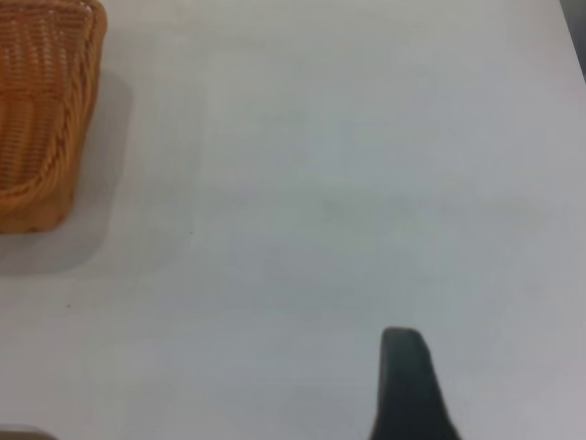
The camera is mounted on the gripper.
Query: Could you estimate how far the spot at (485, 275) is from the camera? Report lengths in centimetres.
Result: Maybe 47.1 centimetres.
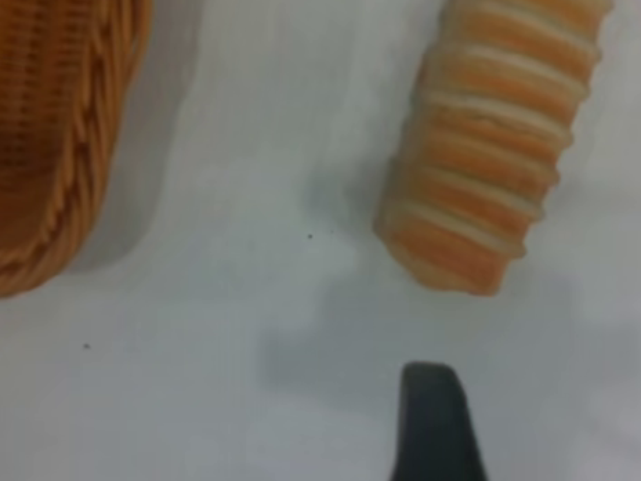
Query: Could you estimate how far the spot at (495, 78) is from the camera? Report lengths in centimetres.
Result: Maybe 31.1 centimetres.
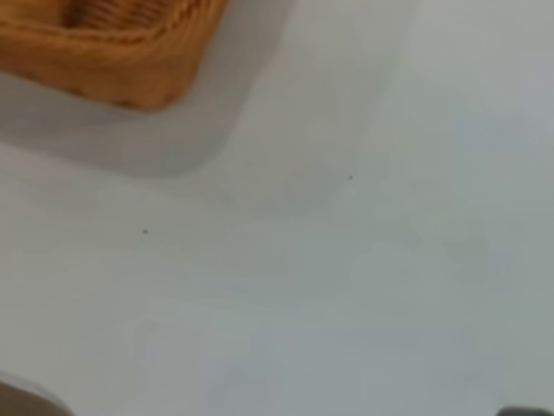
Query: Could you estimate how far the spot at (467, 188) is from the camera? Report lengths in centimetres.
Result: Maybe 47.4 centimetres.
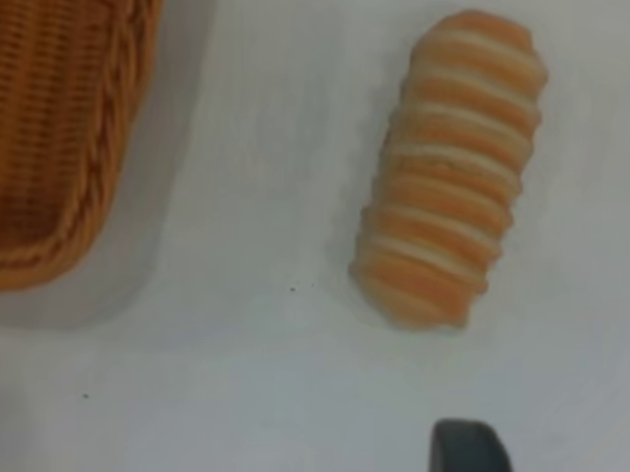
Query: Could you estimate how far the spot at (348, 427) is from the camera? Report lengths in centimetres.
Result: Maybe 41.1 centimetres.
